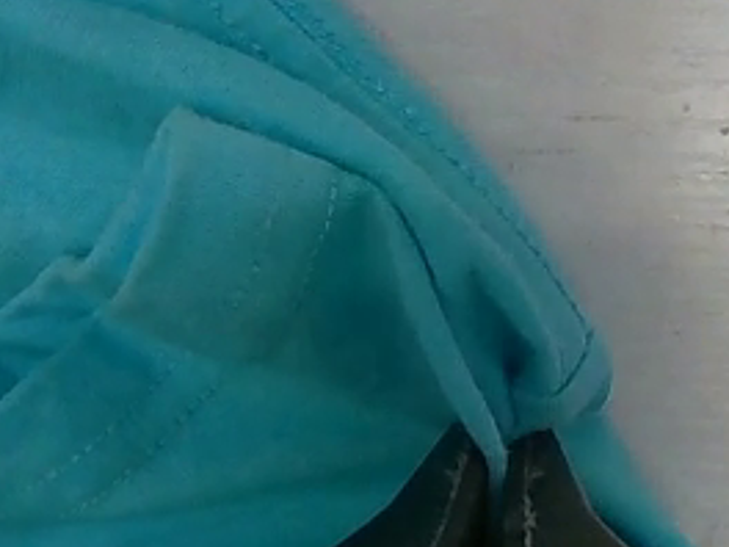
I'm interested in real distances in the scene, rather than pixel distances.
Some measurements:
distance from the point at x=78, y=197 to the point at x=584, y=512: 8 cm
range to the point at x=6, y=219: 15 cm
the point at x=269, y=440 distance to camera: 16 cm
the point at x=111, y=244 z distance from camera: 15 cm
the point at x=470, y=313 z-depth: 15 cm
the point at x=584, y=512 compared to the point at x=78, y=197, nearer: The point at x=584, y=512
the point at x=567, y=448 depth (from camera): 16 cm
